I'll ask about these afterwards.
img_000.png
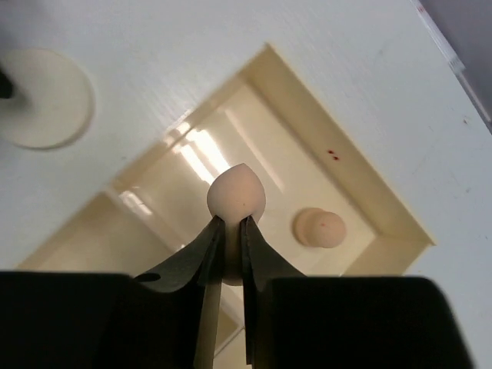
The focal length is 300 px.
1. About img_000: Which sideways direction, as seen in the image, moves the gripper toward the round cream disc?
left
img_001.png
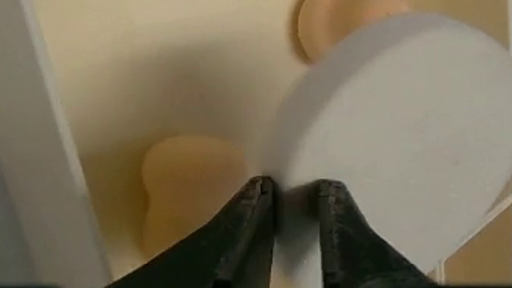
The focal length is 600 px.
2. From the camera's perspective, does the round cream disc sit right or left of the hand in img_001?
right
